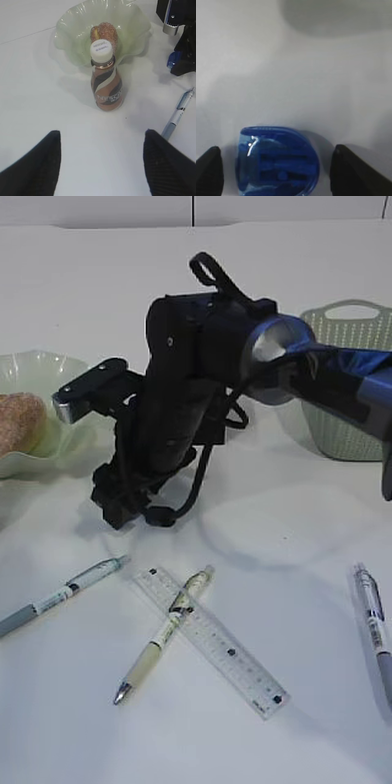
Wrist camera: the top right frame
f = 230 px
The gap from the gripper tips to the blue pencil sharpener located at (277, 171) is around 12 millimetres.
